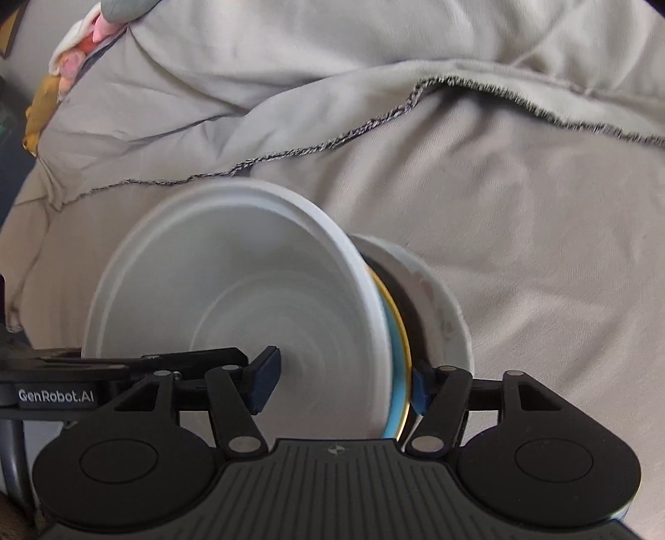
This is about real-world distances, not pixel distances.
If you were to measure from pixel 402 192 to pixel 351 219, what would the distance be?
0.165ft

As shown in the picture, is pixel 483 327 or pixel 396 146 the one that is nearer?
pixel 483 327

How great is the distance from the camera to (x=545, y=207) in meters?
0.20

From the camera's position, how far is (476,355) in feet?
0.60

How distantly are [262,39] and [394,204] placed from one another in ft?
1.00

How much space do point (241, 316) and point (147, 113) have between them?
0.61 metres

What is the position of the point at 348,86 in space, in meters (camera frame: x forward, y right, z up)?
(0.325, 0.014, 0.238)

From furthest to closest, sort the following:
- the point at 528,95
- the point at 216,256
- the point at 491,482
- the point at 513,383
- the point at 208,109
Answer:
the point at 208,109, the point at 528,95, the point at 216,256, the point at 513,383, the point at 491,482

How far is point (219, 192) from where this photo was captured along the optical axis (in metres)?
0.11

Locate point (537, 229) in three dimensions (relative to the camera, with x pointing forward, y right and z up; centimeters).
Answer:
(19.9, 15.2, 4.0)

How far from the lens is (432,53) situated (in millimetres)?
287

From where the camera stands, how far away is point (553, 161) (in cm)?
21.4

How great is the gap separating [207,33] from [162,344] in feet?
1.38

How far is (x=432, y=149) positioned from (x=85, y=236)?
28.64 inches

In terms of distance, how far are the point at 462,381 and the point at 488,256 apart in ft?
0.50

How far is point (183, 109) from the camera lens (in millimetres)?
468

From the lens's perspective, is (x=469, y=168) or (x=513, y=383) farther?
(x=469, y=168)

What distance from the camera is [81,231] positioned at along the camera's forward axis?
1.862ft

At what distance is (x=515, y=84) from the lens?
0.23 meters

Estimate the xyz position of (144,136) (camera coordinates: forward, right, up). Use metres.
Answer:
(0.554, -0.444, 0.334)

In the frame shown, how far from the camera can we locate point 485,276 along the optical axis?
202 mm

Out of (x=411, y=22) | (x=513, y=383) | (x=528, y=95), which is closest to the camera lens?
(x=513, y=383)

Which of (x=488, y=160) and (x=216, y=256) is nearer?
(x=216, y=256)
